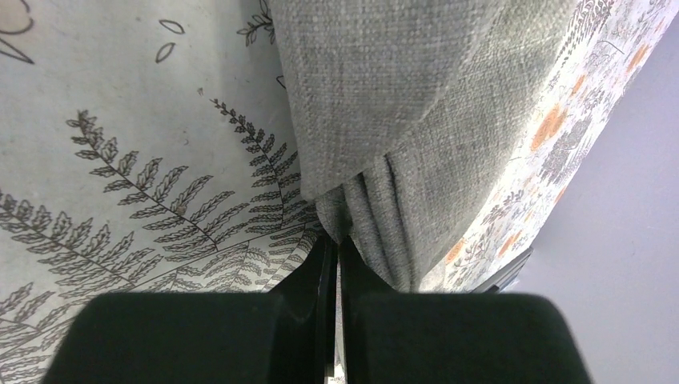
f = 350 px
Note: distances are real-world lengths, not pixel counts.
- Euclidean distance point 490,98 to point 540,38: 2.3 centimetres
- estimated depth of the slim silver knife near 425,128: no slim silver knife in this image
